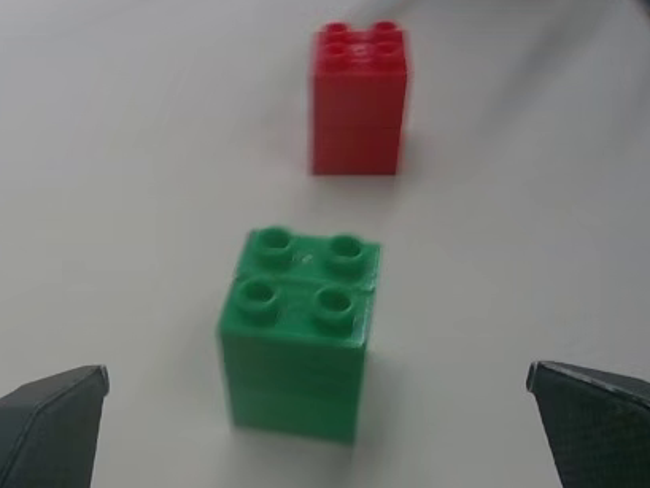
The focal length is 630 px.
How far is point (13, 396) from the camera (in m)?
0.084
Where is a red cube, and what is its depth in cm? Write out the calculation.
Pixel: (359, 96)
Opposite edges: (359, 29), (359, 175)
Apparent size = 175 - 29 = 146 px
Physical size ~ 4.7 cm
Distance from the camera = focal length * physical size / apparent size = 630 * 4.7 / 146 = 20.3 cm
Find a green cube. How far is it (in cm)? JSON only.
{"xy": [301, 329], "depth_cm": 13.0}
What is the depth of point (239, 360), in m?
0.137
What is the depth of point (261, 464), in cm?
14.8
